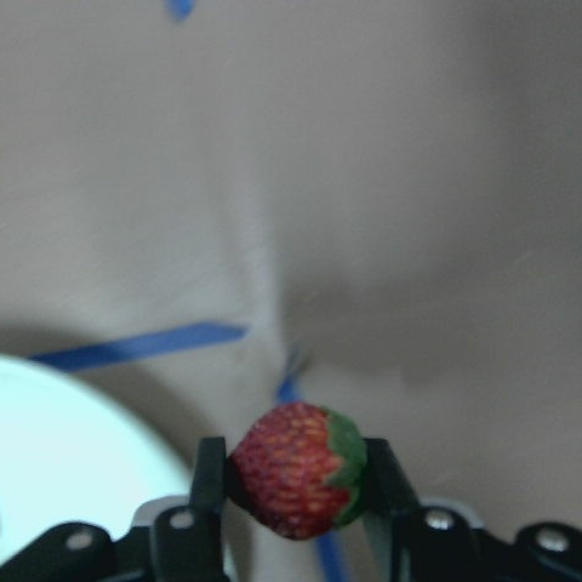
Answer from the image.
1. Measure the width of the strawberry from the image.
about 33 millimeters
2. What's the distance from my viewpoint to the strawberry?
about 132 millimeters
